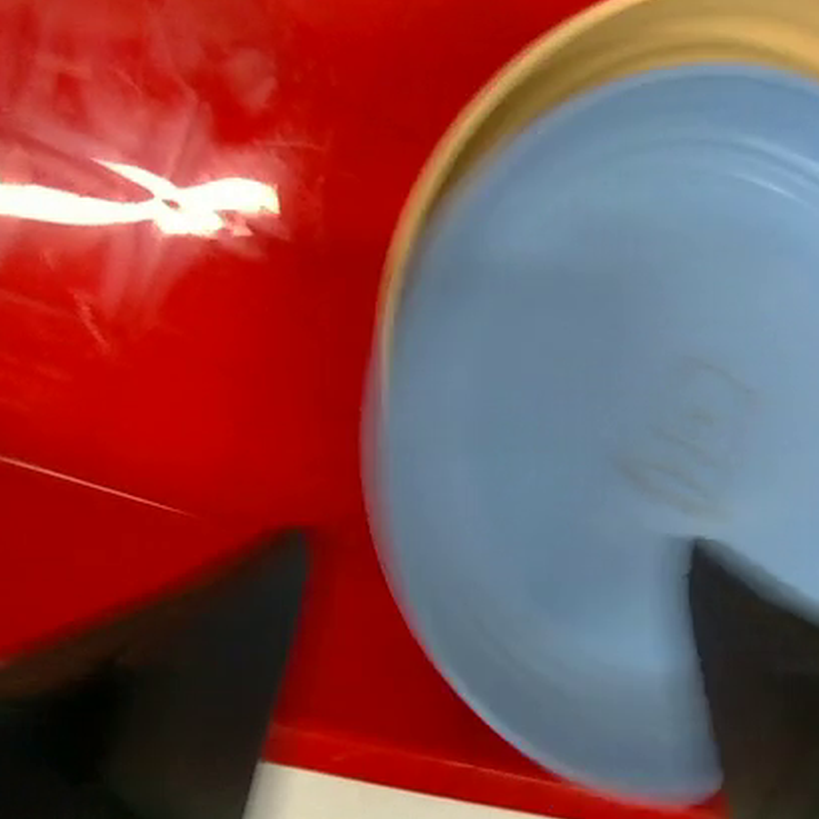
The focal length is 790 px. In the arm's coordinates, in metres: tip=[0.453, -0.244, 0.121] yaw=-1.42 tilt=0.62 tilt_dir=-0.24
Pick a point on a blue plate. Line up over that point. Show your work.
Blue plate: pixel (706, 312)
Where the gripper would land: (431, 441)
Offset right in the image ~ 0.085 m
Offset up in the image ~ 0.032 m
Image right, in the arm's axes = (cos(yaw), sin(yaw)) = (cos(-1.42), sin(-1.42)) = (0.150, -0.989)
Image up, in the arm's axes = (-sin(yaw), cos(yaw)) = (0.989, 0.150)
Move = offset right * image right + offset up * image up = 0.085 * (0.150, -0.989) + 0.032 * (0.989, 0.150) = (0.044, -0.079) m
Goal = tip + move = (0.453, -0.244) + (0.044, -0.079) = (0.497, -0.323) m
Length of the move = sqrt(0.044**2 + (-0.079)**2) = 0.090 m
Lined up before the move (within 0.02 m)? 0.090 >= 0.02, so no
